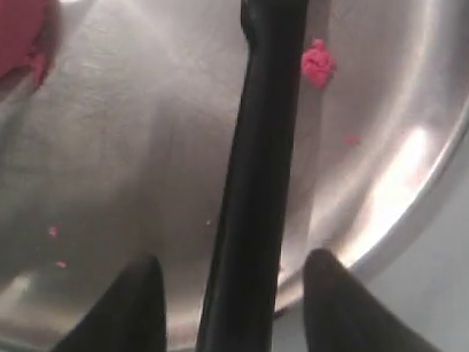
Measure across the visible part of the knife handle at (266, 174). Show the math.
True size ≈ 1.7 cm
Opposite edges: (228, 169), (289, 177)
Size in the image = √((289 - 228)² + (177 - 169)²) = 62 px
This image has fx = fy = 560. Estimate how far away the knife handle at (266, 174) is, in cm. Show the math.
Depth = focal length · true size / size in the image = 560 · 1.7 / 62 = 15.4 cm
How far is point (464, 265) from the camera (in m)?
0.188
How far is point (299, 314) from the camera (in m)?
0.192
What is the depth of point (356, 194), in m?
0.189
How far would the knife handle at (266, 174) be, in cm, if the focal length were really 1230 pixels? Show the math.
Depth = focal length · true size / size in the image = 1230 · 1.7 / 62 = 33.7 cm
